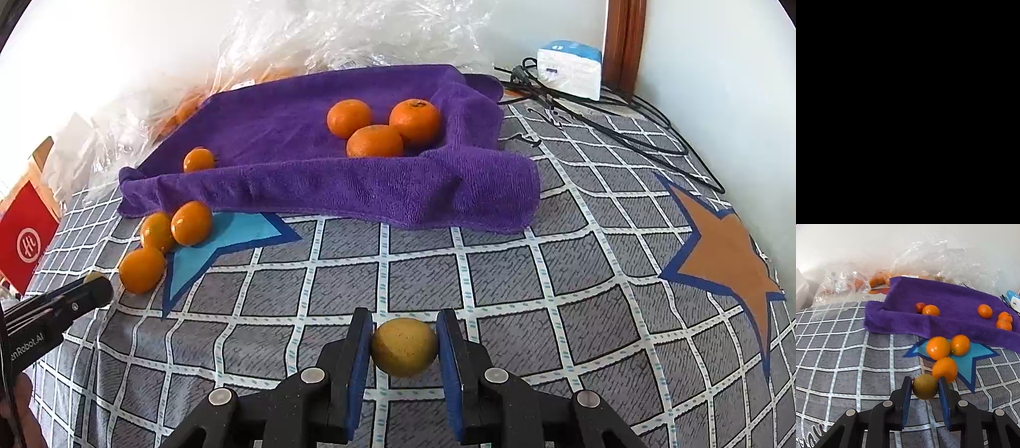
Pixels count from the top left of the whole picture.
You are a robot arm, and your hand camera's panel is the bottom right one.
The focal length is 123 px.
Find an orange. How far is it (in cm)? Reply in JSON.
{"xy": [944, 369], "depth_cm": 14.2}
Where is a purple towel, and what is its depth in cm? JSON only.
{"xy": [957, 305], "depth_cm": 30.1}
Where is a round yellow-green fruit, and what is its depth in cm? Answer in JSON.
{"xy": [925, 386], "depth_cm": 10.7}
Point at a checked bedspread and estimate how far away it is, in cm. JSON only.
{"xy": [826, 354], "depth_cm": 15.3}
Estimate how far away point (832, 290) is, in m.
0.235
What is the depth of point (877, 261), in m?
0.364
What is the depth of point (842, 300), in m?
0.239
